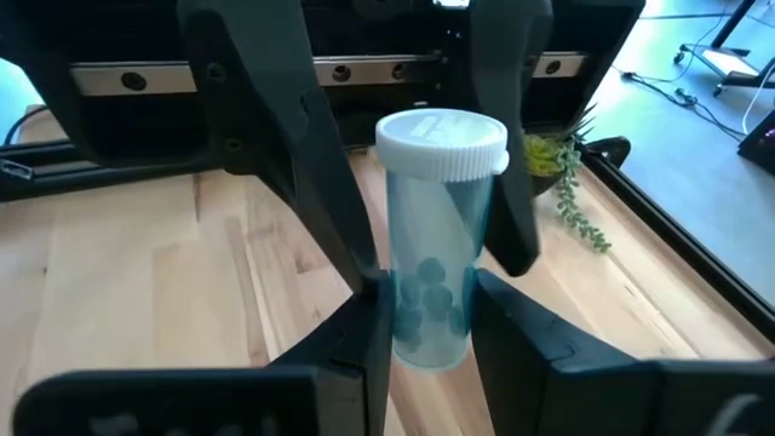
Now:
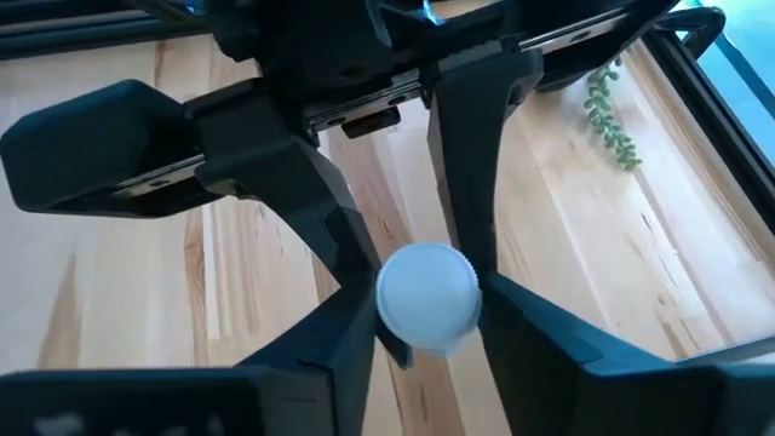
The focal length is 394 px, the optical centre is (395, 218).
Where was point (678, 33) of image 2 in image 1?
[603, 154]
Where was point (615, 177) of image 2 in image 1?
[596, 259]
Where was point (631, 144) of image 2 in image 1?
[600, 233]
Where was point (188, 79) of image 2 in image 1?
[226, 204]
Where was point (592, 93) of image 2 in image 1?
[563, 197]
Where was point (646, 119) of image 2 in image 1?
[603, 216]
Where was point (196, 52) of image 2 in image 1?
[231, 182]
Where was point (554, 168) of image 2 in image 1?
[549, 256]
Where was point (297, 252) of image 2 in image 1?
hidden
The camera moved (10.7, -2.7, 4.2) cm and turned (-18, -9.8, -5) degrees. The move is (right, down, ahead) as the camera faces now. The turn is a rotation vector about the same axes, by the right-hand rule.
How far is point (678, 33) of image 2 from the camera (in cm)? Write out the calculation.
In image 1: (603, 154)
Lens distortion: small
Corrected for the turn = (603, 154) rotated by (18, 9.8, 5) degrees = (742, 25)
Disparity in x = 742 - 678 = 64 px
Pixels from centre = 742 - 395 = 347 px
Depth = (focal length * move right - pixels from centre * move ahead) / disparity = (394 * 10.7 - 347 * 4.2) / 64 = (4215.8 - 1457.4) / 64 = 2758.4 / 64 = 43.1 cm
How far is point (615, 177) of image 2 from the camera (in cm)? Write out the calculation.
In image 1: (596, 259)
Lens distortion: small
Corrected for the turn = (596, 259) rotated by (18, 9.8, 5) degrees = (694, 154)
Disparity in x = 694 - 615 = 79 px
Pixels from centre = 694 - 395 = 299 px
Depth = (focal length * move right - pixels from centre * move ahead) / disparity = (394 * 10.7 - 299 * 4.2) / 79 = (4215.8 - 1255.8) / 79 = 2960 / 79 = 37.5 cm
